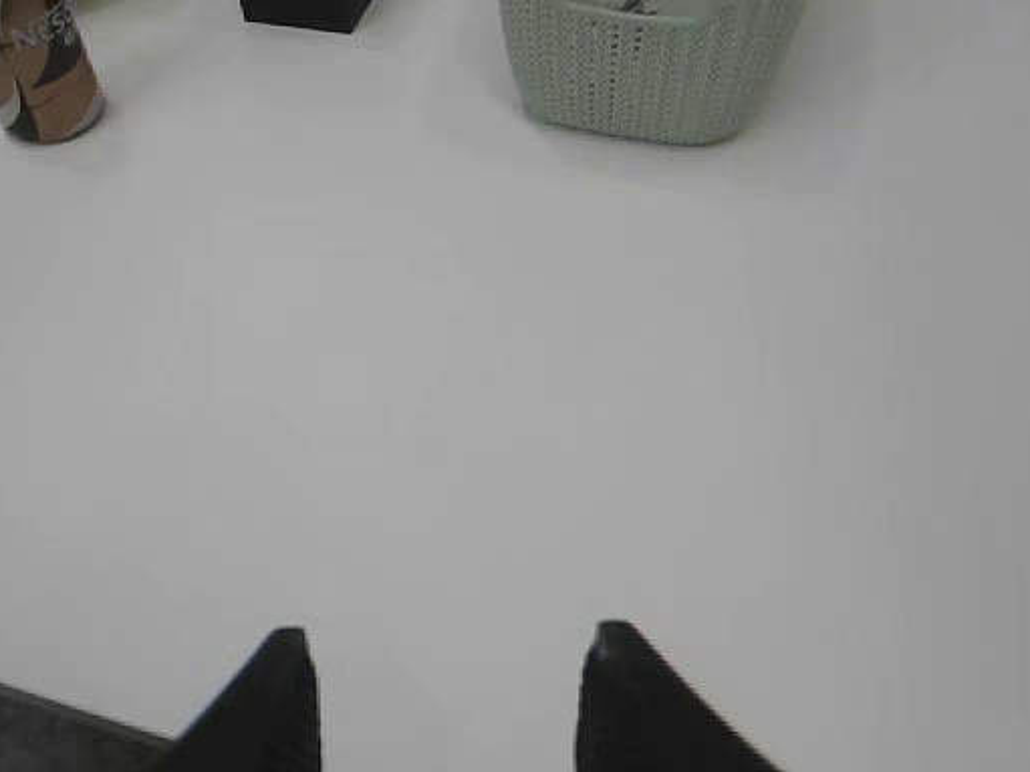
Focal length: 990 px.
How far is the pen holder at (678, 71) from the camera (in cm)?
48.7
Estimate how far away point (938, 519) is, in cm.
37.9
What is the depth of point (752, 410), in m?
0.415
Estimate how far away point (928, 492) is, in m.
0.386
